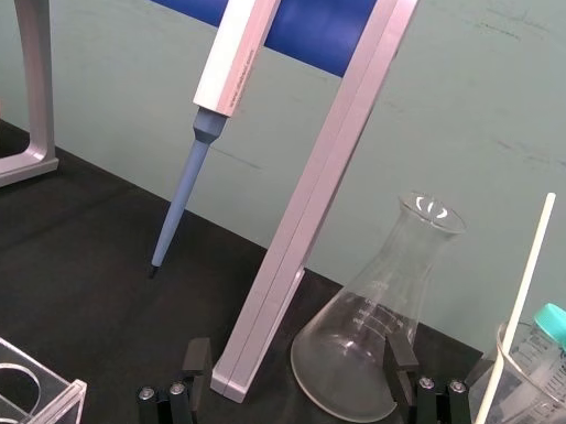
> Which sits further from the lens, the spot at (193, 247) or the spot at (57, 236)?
The spot at (193, 247)
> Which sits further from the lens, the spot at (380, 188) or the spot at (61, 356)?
The spot at (380, 188)
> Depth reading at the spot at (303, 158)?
Approx. 68.3 cm
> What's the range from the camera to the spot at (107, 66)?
Approx. 73.6 cm
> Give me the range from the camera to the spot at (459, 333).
Approx. 70.0 cm
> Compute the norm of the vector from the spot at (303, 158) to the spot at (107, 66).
Approx. 38.0 cm
